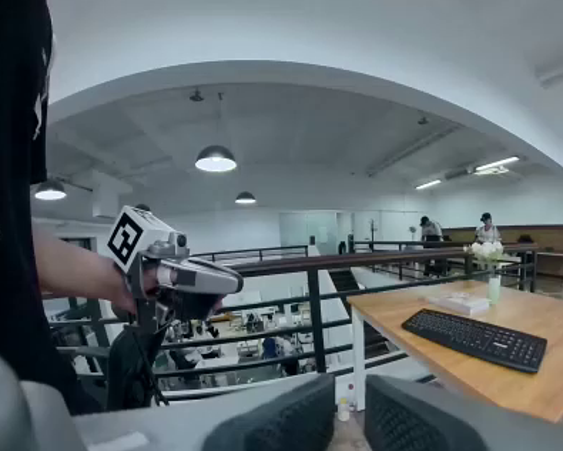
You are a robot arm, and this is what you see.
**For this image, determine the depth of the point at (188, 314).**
approximately 0.29 meters

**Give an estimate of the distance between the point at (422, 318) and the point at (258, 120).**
approximately 4.50 meters

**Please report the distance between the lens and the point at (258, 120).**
approximately 4.28 meters

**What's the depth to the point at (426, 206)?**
approximately 6.00 meters

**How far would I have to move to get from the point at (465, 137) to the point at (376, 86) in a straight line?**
approximately 4.07 meters

